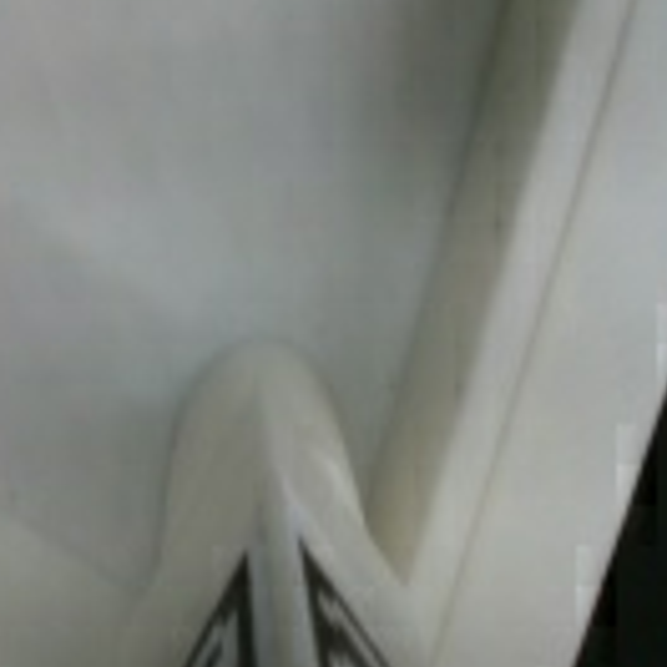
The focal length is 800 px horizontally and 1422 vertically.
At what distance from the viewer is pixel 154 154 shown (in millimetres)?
133

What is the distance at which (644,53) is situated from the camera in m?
0.117

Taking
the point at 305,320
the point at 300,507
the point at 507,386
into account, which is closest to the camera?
the point at 300,507

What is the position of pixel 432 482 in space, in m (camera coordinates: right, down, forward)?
(0.015, 0.013, 0.124)

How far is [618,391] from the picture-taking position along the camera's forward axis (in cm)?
12.4

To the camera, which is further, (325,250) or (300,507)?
(325,250)

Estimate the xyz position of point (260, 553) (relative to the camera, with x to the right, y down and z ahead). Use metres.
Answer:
(-0.008, 0.014, 0.091)

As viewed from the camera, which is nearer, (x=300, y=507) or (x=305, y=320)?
(x=300, y=507)

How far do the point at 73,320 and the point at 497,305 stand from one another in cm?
7.1

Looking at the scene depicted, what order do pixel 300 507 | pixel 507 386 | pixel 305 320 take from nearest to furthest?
1. pixel 300 507
2. pixel 507 386
3. pixel 305 320

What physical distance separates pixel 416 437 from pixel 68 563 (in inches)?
2.48

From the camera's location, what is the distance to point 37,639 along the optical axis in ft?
0.404

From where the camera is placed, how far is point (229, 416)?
0.124 m

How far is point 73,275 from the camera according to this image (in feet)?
0.439

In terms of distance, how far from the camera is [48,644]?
4.85 inches

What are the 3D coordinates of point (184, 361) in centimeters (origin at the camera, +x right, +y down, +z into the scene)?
(-2.6, 0.3, 13.9)

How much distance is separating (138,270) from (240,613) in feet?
0.192

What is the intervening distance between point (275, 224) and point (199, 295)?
15 millimetres

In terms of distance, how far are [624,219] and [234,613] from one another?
6.7 cm

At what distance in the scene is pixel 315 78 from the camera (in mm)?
135

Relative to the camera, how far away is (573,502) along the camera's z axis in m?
0.126

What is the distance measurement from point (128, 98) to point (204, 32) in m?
0.014
